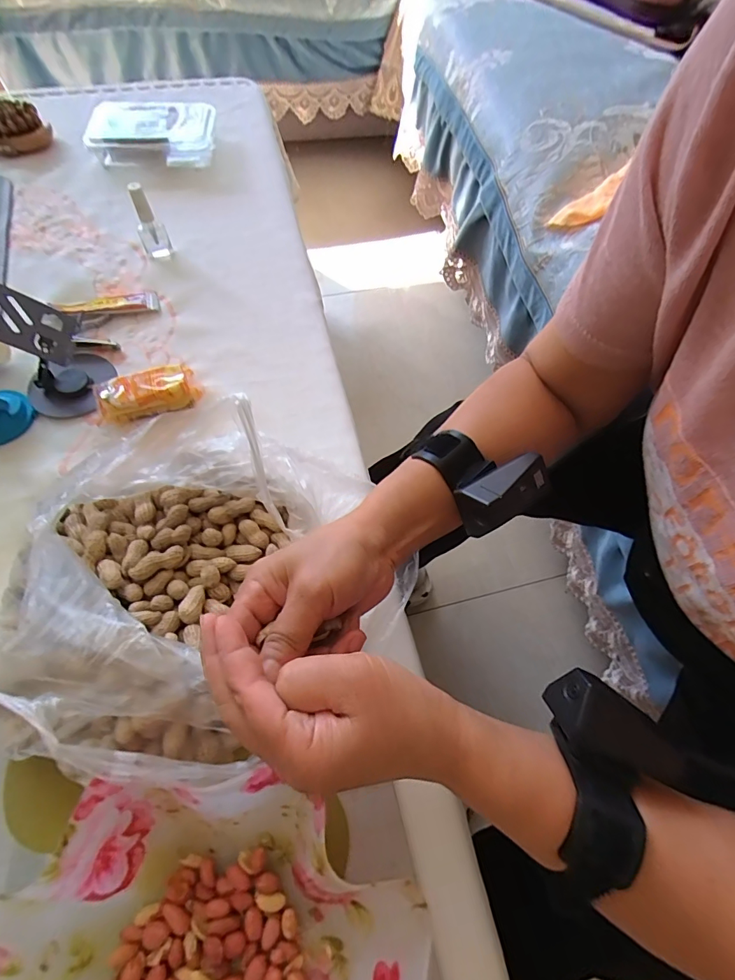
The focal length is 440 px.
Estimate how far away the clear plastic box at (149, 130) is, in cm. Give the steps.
Edges: (84, 133), (214, 135)
Real span ≈ 18.4 cm
Span in the image = √((214 - 84)² + (135 - 133)²) = 130 px
Depth = focal length × real span / span in the image = 440 × 18.4 / 130 = 62.3 cm
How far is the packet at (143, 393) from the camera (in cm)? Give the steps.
Edges: (97, 406), (198, 382)
Real span ≈ 10.2 cm
Span in the image = √((198 - 97)² + (406 - 382)²) = 104 px
Depth = focal length × real span / span in the image = 440 × 10.2 / 104 = 43.2 cm
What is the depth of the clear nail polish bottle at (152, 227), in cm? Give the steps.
Edges: (131, 182), (163, 259)
Real span ≈ 9.6 cm
Span in the image = √((163 - 131)² + (259 - 182)²) = 83 px
Depth = focal length × real span / span in the image = 440 × 9.6 / 83 = 50.9 cm
